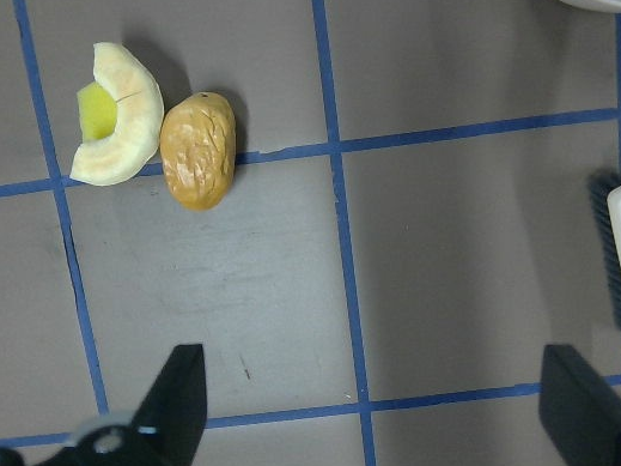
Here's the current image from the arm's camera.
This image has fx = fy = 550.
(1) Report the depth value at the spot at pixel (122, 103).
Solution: 39.8 cm
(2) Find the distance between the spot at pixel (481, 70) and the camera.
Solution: 43.8 cm
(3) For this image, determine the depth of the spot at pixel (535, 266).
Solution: 46.3 cm
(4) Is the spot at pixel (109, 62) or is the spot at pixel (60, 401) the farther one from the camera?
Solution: the spot at pixel (60, 401)
